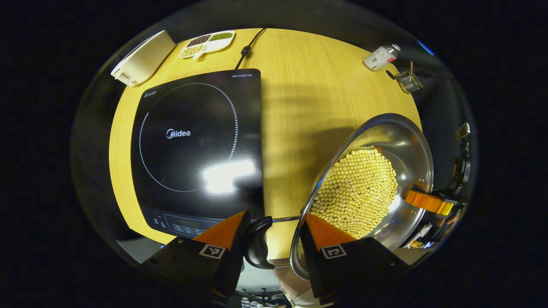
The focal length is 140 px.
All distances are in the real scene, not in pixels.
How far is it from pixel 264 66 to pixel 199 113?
0.13 m

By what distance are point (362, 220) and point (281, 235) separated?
0.447ft

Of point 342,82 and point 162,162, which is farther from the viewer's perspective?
point 342,82

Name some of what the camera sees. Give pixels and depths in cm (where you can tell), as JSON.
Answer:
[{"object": "white box", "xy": [143, 64]}, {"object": "bottle", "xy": [380, 56]}, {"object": "black induction cooktop", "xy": [192, 141], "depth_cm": 14.1}, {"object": "wire basket", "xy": [409, 81]}, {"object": "power cord", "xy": [245, 52]}, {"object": "steel pot", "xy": [406, 145]}]

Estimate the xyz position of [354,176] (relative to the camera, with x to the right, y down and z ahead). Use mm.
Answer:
(118, 33, 172)

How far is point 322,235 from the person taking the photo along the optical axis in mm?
81

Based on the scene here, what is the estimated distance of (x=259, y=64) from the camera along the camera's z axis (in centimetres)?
17.4

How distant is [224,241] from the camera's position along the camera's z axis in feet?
0.25

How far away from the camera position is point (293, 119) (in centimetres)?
17.7

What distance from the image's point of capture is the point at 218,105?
0.14 metres

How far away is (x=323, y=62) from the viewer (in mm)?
186

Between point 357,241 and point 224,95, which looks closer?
point 357,241

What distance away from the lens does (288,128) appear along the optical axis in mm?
176

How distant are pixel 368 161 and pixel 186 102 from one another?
11.03 inches

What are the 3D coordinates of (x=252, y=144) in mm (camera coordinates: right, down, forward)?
(-23, -16, 149)

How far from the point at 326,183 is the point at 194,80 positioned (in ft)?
0.82

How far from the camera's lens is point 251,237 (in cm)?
9.6

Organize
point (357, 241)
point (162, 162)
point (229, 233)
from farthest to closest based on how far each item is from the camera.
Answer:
point (162, 162)
point (229, 233)
point (357, 241)
